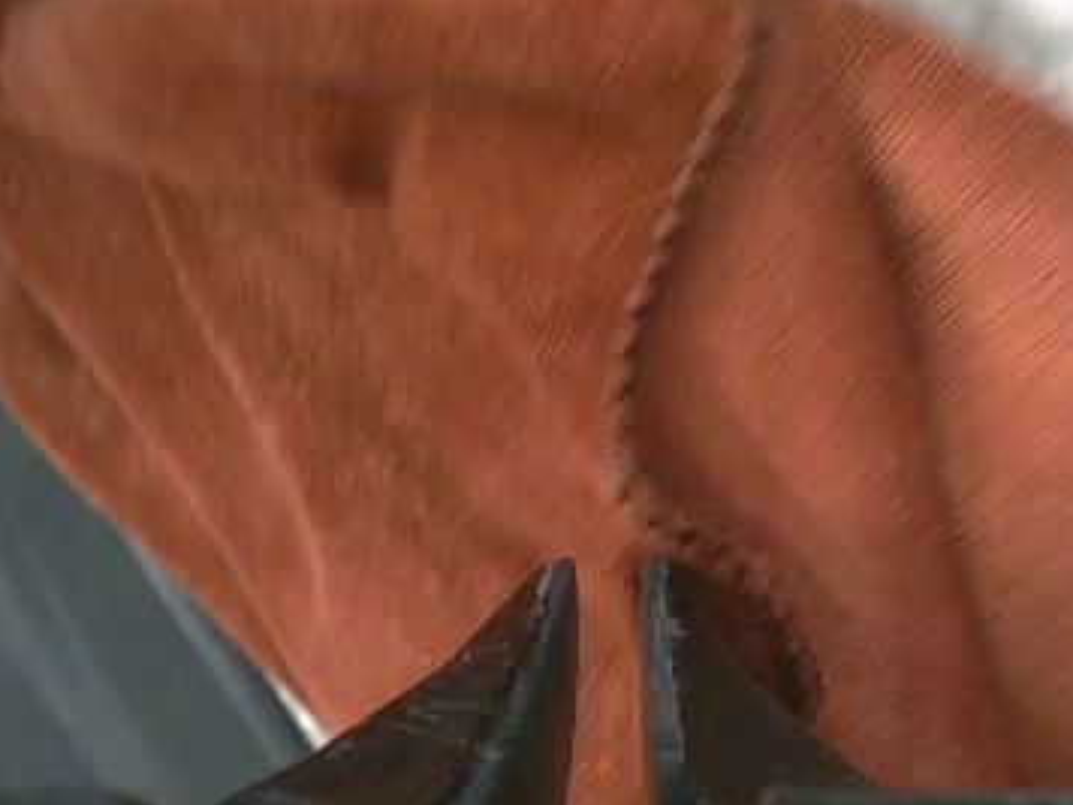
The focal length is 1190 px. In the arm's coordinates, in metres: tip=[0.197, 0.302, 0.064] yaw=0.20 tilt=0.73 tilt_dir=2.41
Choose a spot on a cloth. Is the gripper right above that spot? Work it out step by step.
Cloth: pixel (465, 221)
Going straight down, the gripper lands at: (666, 547)
Gap right in the picture ≈ -0.038 m
Gap up in the picture ≈ 0.041 m
Picture right, in the arm's axes = (cos(yaw), sin(yaw)) = (cos(0.20), sin(0.20)) = (0.980, 0.199)
Picture up, in the arm's axes = (-sin(yaw), cos(yaw)) = (-0.199, 0.980)
Move = gap right * picture right + gap up * picture up = -0.038 * (0.980, 0.199) + 0.041 * (-0.199, 0.980) = (-0.045, 0.033) m
Target = tip + move = (0.197, 0.302) + (-0.045, 0.033) = (0.152, 0.335) m
Distance to move = sqrt((-0.045)^2 + 0.033^2) = 0.056 m
Lined up (within 0.02 m)? 0.056 >= 0.02, so no
